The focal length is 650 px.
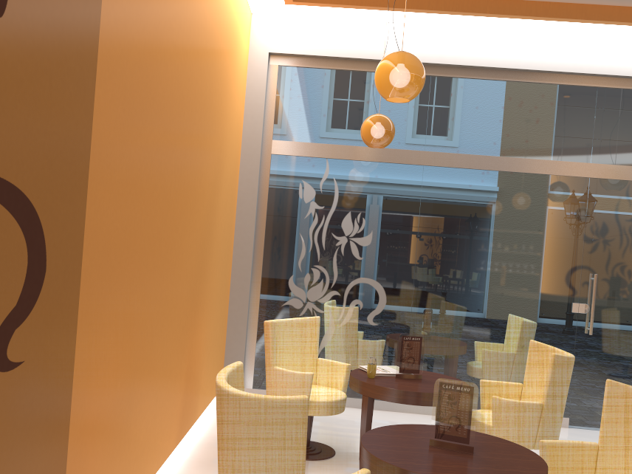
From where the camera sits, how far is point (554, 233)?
21.6 ft

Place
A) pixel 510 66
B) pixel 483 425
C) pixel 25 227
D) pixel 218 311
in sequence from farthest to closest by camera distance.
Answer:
pixel 510 66
pixel 218 311
pixel 483 425
pixel 25 227

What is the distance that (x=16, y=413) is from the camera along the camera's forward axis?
2088 mm

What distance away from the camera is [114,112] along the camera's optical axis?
9.23ft

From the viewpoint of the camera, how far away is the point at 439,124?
664cm

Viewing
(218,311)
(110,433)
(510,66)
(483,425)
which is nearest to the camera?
(110,433)

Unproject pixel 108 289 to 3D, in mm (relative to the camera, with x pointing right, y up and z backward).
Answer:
(-928, -236, -2893)

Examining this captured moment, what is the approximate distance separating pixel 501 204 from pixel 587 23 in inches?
72.0

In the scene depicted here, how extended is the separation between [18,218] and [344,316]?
191 inches

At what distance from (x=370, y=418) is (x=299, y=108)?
3370 mm

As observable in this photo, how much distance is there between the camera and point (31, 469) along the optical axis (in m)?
2.23

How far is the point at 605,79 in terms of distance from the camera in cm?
660

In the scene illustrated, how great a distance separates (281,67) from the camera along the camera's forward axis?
21.9ft

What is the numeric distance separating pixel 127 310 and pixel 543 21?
494cm

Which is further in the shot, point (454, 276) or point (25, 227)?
point (454, 276)

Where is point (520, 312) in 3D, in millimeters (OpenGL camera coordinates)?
(2038, -757, -6589)

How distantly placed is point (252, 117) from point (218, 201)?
1.42 m

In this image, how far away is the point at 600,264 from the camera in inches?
259

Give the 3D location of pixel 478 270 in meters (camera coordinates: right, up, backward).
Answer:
(1.63, -0.34, -6.61)

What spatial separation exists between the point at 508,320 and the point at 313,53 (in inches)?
130

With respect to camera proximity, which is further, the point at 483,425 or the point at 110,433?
the point at 483,425

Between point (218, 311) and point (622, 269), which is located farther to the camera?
point (622, 269)

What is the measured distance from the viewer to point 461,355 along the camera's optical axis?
6.60 m
